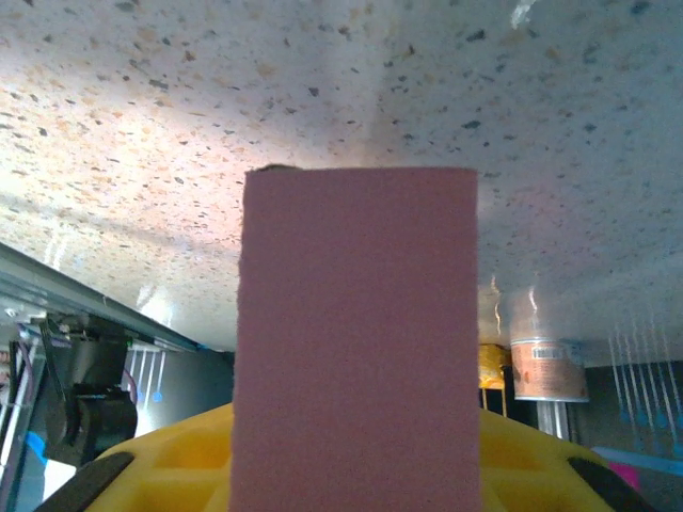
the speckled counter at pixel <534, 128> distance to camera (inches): 4.1
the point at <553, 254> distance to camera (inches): 7.5
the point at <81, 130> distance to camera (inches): 4.4
